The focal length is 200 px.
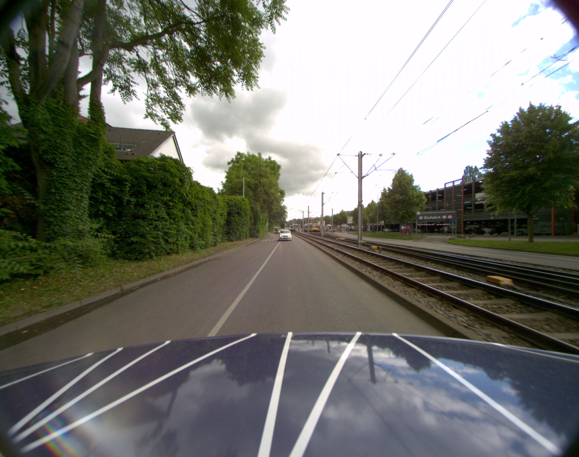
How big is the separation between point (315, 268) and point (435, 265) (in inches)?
199

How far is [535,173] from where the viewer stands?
16235 millimetres

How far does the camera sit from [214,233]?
14.5 m

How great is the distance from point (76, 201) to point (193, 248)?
5988 mm

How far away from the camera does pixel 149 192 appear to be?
8.03 metres

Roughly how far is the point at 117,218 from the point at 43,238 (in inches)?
144

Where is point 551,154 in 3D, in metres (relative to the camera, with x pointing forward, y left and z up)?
(15.62, -20.02, 5.89)

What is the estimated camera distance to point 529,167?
55.2ft

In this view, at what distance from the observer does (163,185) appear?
27.1ft

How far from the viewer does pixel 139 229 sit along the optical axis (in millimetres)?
7902

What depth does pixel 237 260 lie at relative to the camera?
11.1 meters

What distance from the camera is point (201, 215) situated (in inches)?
473

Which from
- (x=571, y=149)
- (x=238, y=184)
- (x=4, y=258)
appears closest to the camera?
(x=4, y=258)

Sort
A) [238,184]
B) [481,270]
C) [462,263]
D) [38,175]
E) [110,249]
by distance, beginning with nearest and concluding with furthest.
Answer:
[38,175]
[481,270]
[110,249]
[462,263]
[238,184]

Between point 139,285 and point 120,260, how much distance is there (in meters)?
2.97

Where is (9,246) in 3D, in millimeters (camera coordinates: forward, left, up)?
(4485, 6213, -341)

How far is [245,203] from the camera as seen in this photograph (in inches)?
830

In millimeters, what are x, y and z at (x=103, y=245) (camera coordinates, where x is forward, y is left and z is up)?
(6143, 5640, -442)

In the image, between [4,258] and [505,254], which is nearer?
[4,258]

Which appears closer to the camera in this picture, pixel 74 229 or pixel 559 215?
pixel 74 229

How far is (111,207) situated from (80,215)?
2.08m

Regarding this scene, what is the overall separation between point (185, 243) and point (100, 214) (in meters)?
3.92

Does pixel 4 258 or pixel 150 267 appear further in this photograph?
pixel 150 267
